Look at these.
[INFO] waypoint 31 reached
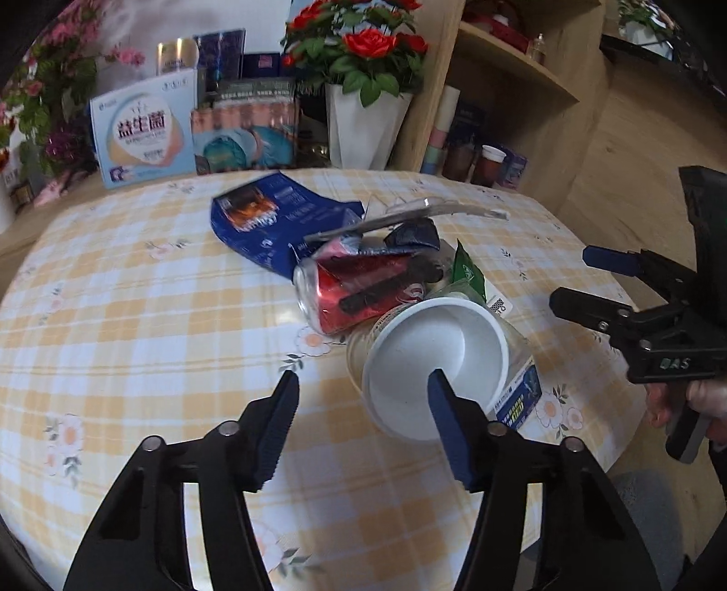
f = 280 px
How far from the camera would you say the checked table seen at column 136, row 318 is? approx. 20 centimeters
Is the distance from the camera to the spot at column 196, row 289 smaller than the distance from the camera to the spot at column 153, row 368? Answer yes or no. no
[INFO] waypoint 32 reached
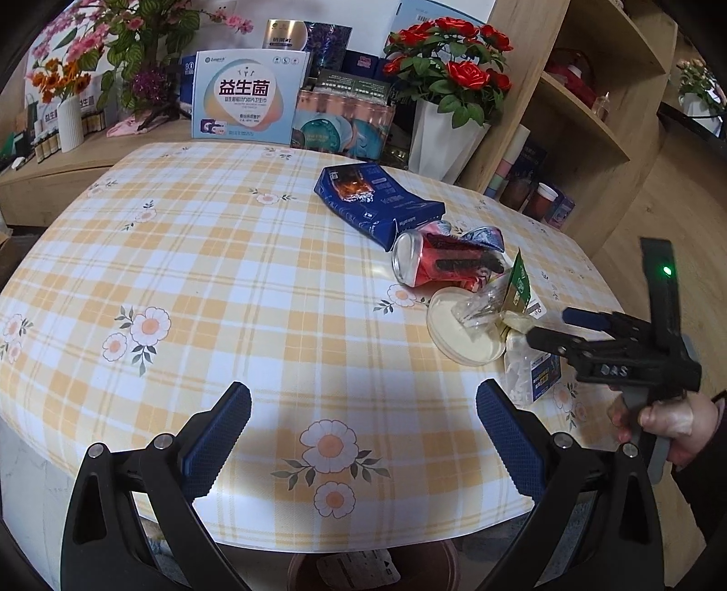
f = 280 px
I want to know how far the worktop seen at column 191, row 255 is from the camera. approx. 24 centimeters
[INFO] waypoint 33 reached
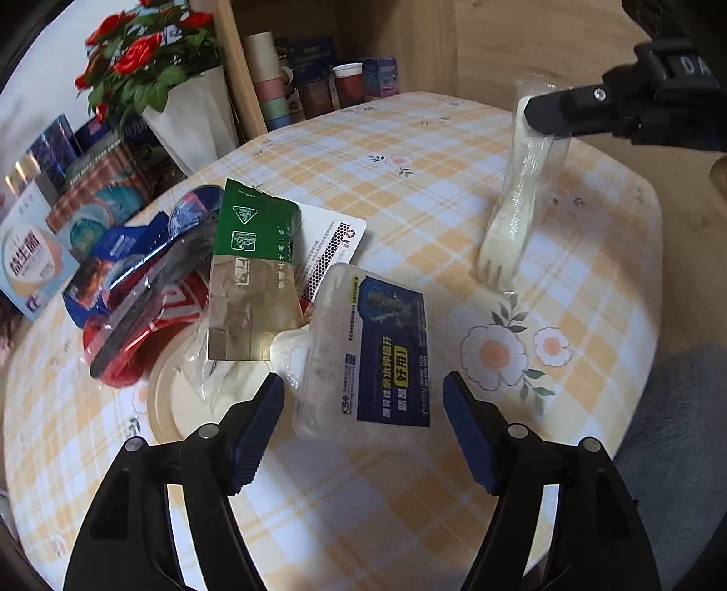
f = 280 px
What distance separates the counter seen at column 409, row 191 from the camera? approx. 24 centimeters
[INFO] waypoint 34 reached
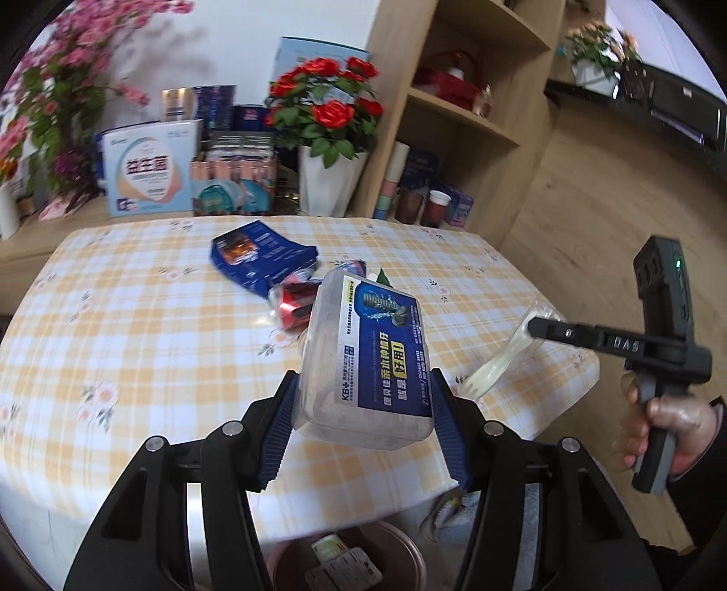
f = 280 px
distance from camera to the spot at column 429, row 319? approx. 44 centimeters
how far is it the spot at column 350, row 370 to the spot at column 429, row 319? approx. 36 centimeters
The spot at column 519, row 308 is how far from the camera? approx. 56 centimeters
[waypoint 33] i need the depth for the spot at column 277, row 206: approx. 16 centimeters
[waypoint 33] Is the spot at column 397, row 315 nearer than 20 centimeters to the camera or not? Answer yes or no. yes
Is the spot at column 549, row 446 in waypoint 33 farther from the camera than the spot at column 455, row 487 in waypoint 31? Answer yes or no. no
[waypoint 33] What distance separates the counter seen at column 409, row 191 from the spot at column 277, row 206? approx. 13 centimeters
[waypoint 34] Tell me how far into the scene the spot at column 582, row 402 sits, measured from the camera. approx. 60 centimeters
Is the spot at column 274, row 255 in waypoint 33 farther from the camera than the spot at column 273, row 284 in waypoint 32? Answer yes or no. no
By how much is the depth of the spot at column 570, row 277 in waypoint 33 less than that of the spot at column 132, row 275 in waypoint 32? 5 centimeters
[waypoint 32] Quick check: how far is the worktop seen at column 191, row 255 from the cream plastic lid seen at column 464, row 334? approx. 29 centimeters
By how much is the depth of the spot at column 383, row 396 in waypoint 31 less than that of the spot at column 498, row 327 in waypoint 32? 10 centimeters
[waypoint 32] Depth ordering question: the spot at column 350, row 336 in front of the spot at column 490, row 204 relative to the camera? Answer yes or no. yes
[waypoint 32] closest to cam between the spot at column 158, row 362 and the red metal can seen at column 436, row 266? the spot at column 158, row 362
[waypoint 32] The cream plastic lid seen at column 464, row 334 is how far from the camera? approx. 26 centimeters
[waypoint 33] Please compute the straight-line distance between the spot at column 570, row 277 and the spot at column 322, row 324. approx. 17 centimeters
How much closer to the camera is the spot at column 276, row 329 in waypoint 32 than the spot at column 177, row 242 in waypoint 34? 22 centimeters
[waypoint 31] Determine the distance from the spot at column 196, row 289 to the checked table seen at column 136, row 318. approx. 7 centimeters
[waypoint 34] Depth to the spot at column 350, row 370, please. approx. 10 centimeters
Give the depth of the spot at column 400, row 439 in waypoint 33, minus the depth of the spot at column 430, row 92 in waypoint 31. -31 centimeters
